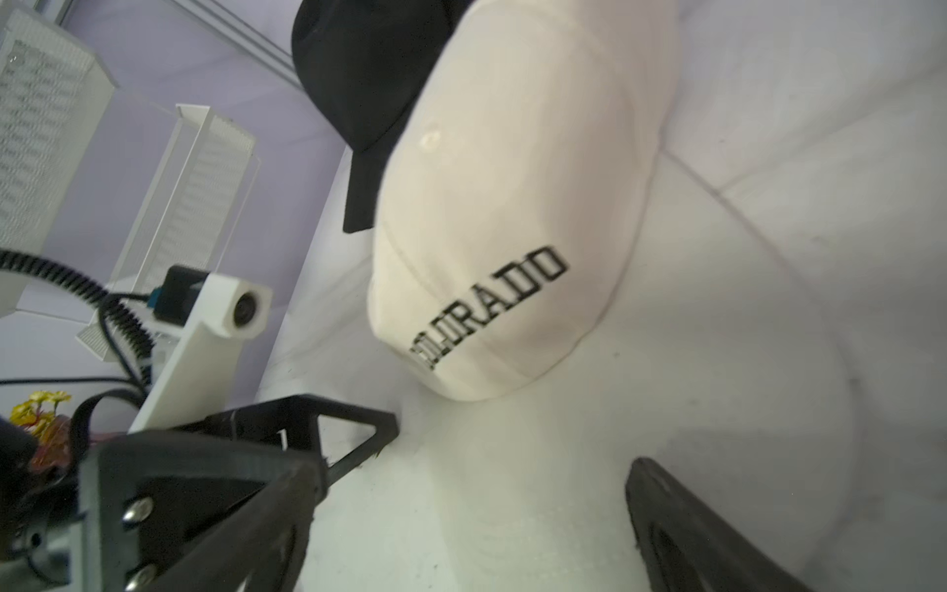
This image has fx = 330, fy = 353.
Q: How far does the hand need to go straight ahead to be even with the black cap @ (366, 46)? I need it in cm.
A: 23.7 cm
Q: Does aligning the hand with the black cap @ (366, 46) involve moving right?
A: no
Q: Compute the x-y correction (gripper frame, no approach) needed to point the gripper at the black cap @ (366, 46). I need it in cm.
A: 7.9 cm to the left / 12.9 cm up
